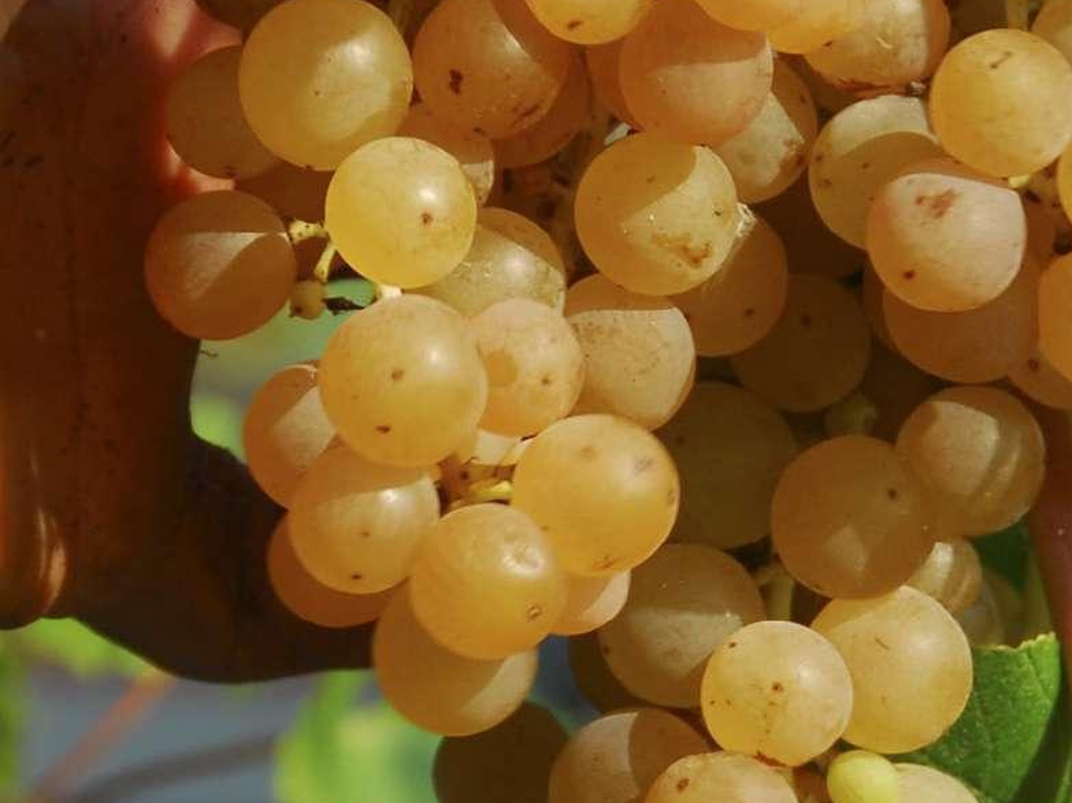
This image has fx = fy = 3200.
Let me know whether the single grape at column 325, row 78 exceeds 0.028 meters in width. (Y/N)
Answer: N.
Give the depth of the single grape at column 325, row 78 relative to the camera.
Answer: I'd estimate 28 centimeters.
